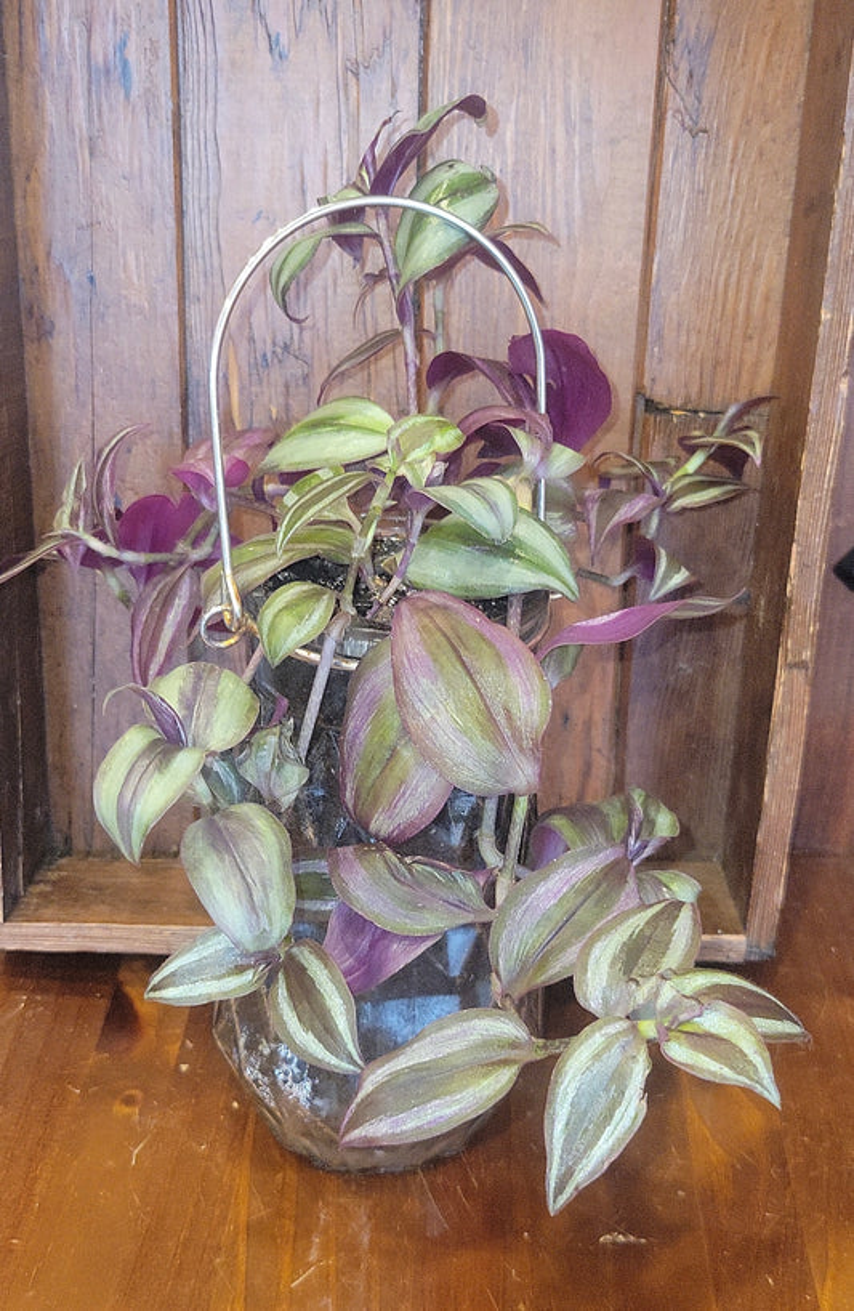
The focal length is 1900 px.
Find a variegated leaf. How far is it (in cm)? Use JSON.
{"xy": [593, 1106], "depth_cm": 53.6}
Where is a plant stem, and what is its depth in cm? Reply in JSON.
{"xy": [401, 311], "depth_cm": 64.8}
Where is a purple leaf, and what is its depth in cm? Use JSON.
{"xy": [633, 621], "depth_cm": 57.9}
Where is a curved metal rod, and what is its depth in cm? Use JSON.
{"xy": [218, 340], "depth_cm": 57.7}
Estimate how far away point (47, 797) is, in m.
0.839
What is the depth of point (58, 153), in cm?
75.6
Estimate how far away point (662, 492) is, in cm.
67.1
